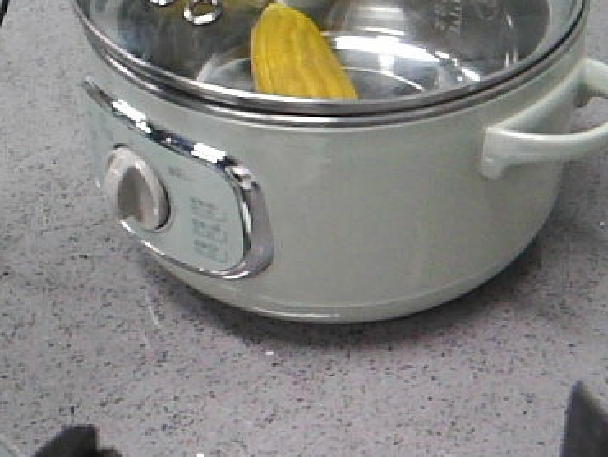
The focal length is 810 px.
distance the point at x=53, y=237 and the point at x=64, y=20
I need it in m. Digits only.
0.25
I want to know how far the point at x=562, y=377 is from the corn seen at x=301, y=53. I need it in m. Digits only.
0.21
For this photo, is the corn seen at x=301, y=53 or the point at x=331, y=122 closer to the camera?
point at x=331, y=122
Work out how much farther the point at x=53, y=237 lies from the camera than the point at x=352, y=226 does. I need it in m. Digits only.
0.13
